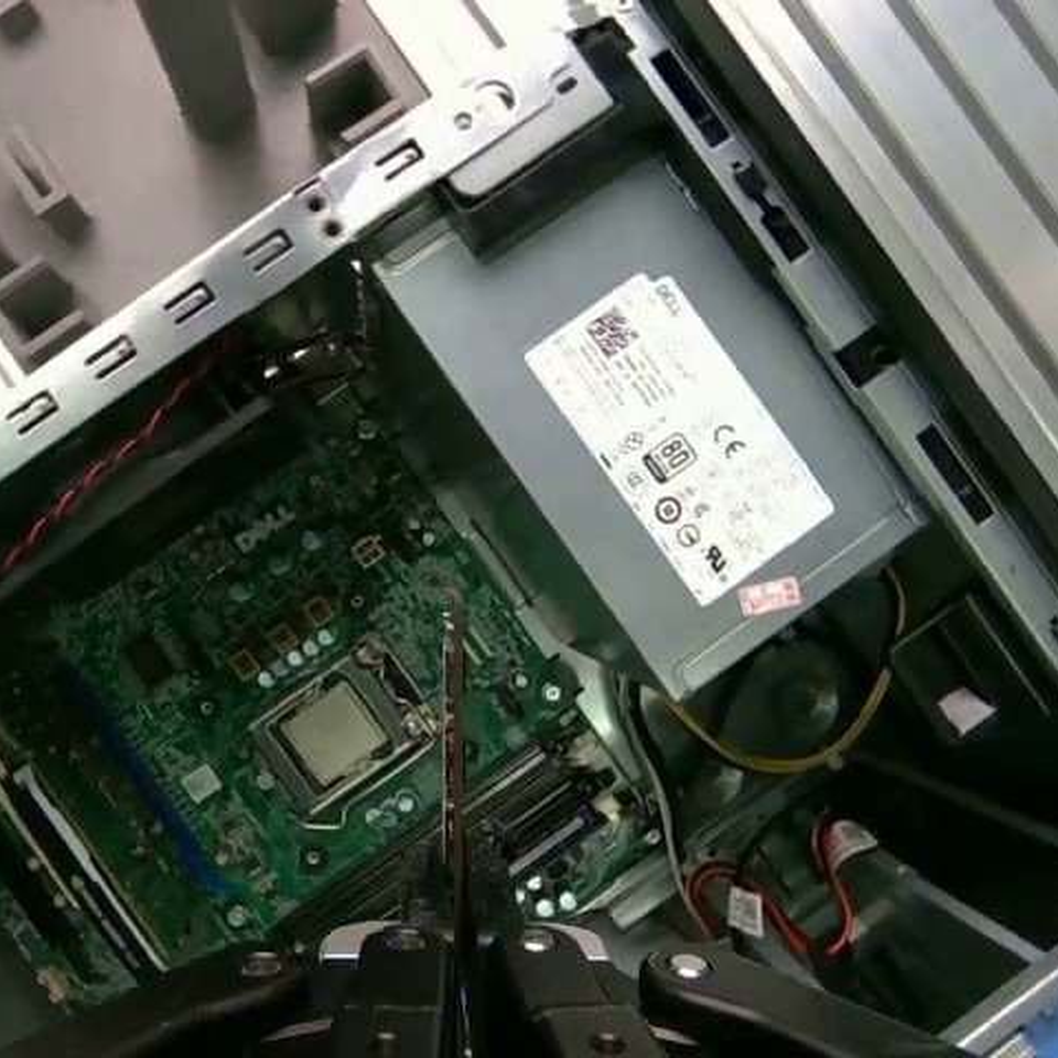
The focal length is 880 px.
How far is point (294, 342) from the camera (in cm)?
26.8
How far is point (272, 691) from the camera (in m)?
0.35
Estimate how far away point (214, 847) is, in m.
0.35
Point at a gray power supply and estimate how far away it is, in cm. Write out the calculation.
Location: (638, 424)
Opposite edges: (514, 245), (778, 628)
Size in the image = √((778 - 514)² + (628 - 245)²) = 465 px
Physical size ≈ 11.7 cm
Distance = focal length · physical size / size in the image = 880 · 11.7 / 465 = 22.1 cm
